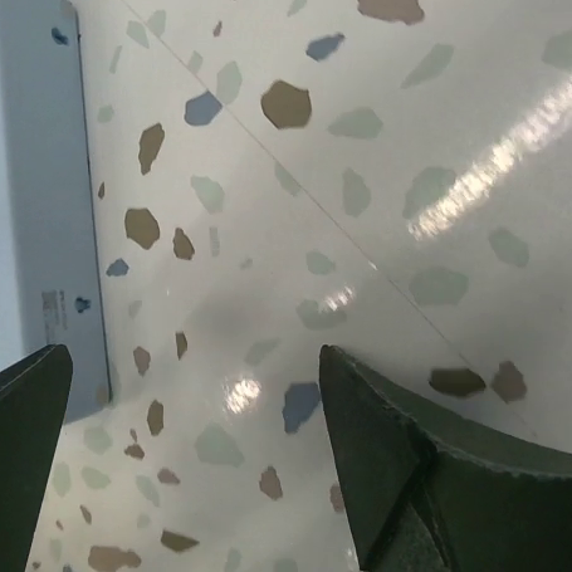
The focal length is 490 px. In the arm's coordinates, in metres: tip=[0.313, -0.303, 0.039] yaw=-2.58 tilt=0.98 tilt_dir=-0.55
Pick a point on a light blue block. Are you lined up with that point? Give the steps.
Light blue block: pixel (13, 32)
Spot straight below the gripper: (236, 345)
Gap right in the image ≈ -0.072 m
Gap up in the image ≈ 0.111 m
Image right, in the arm's axes = (cos(yaw), sin(yaw)) = (cos(-2.58), sin(-2.58)) = (-0.846, -0.533)
Image up, in the arm's axes = (-sin(yaw), cos(yaw)) = (0.533, -0.846)
Move = gap right × image right + gap up × image up = -0.072 × (-0.846, -0.533) + 0.111 × (0.533, -0.846) = (0.120, -0.056) m
Goal = tip + move = (0.313, -0.303) + (0.120, -0.056) = (0.433, -0.359) m
Distance to move = √(0.120² + (-0.056)²) = 0.132 m
Lined up (within 0.02 m)? 0.132 ≥ 0.02, so no
